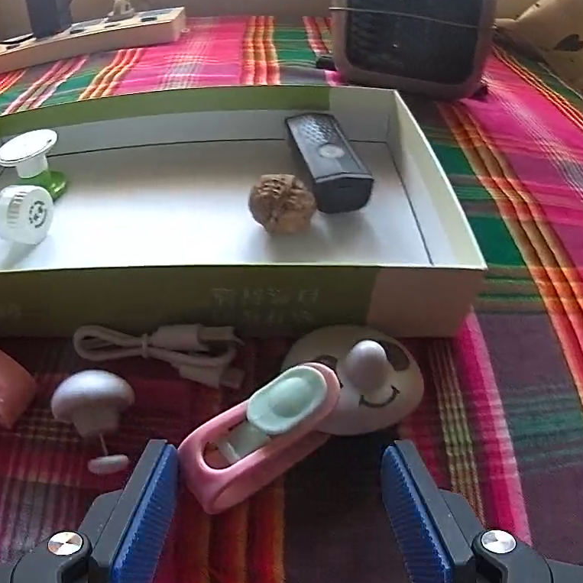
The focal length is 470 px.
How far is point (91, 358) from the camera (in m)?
0.154
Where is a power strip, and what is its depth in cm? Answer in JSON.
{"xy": [141, 29], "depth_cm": 39.4}
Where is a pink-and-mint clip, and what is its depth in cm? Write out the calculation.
Position in the image: (247, 446)
Edge pixels: (187, 485), (339, 387)
Size in the image = √((339 − 187)² + (485 − 387)²) = 181 px
Real size ≈ 4.6 cm
Distance from the camera = focal length × real size ÷ size in the image = 470 × 4.6 ÷ 181 = 11.9 cm
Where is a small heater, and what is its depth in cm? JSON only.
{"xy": [413, 11], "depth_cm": 25.8}
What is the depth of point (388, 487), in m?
0.108
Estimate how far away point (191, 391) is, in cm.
15.2
